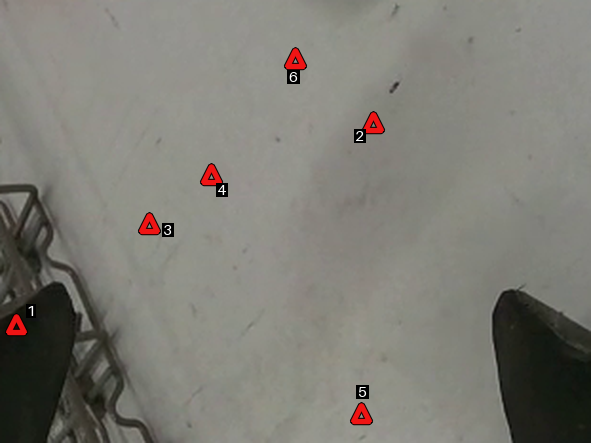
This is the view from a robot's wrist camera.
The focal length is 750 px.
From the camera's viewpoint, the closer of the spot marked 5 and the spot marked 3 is the spot marked 5.
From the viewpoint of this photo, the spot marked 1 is 4.8 inches away.
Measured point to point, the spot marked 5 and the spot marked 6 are 4.6 inches apart.
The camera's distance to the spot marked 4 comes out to 11.0 inches.
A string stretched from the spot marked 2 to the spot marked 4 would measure 3.1 inches.
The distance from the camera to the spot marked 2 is 8.8 inches.
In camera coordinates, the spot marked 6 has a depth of 9.6 inches.
